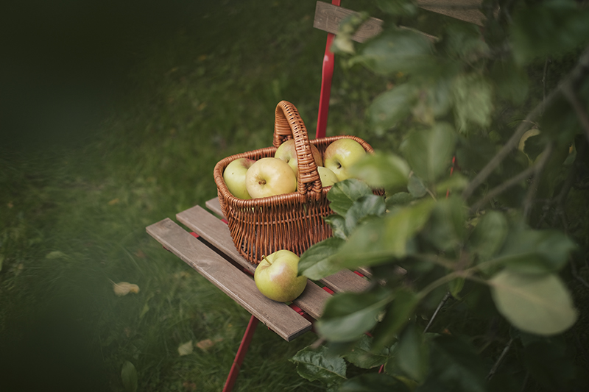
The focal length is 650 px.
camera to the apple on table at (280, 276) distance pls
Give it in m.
0.883 m
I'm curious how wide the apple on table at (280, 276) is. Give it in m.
0.070 m
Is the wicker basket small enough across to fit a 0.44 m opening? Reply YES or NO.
YES
